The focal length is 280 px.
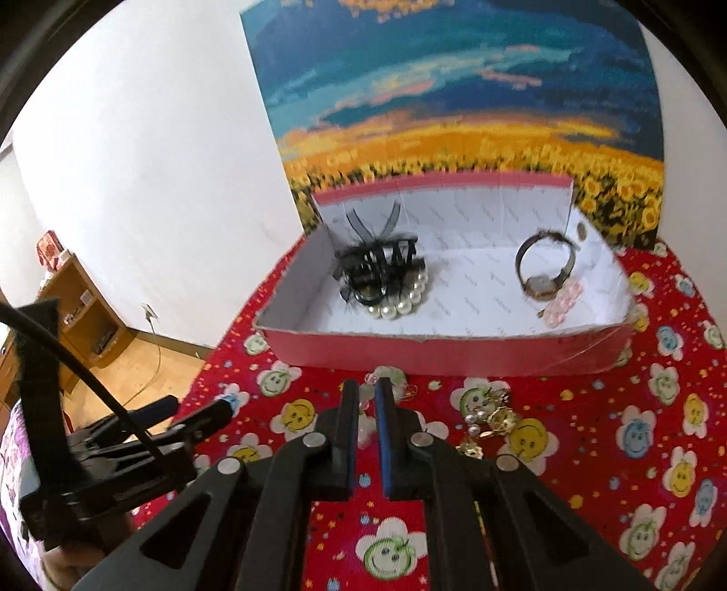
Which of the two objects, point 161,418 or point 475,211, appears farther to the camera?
point 475,211

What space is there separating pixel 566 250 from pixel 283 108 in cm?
37.1

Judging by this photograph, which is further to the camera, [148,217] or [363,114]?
[148,217]

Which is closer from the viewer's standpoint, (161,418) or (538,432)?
(538,432)

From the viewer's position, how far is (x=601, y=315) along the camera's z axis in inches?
6.66

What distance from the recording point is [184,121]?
33.7 centimetres

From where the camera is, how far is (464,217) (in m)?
0.262

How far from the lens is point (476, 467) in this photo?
64 millimetres

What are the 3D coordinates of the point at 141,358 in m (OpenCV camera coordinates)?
(-1.407, 0.278, 1.325)

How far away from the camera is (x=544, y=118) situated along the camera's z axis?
0.185 meters

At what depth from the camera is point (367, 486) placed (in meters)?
0.148

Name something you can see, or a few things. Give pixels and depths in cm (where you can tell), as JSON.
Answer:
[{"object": "wristwatch", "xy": [543, 268], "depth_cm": 23.0}, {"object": "pearl bracelet", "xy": [404, 304]}, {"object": "sunflower painting", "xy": [454, 91], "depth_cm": 20.5}, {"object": "open pink box", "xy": [454, 355], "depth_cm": 16.2}]

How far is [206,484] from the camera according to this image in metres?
0.050

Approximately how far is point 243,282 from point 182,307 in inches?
16.78

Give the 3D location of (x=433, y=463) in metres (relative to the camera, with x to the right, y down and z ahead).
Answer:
(0.018, 0.039, 0.064)

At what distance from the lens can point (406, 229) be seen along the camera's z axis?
0.294m

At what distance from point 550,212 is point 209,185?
55.1 centimetres

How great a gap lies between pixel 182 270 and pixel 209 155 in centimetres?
40.7
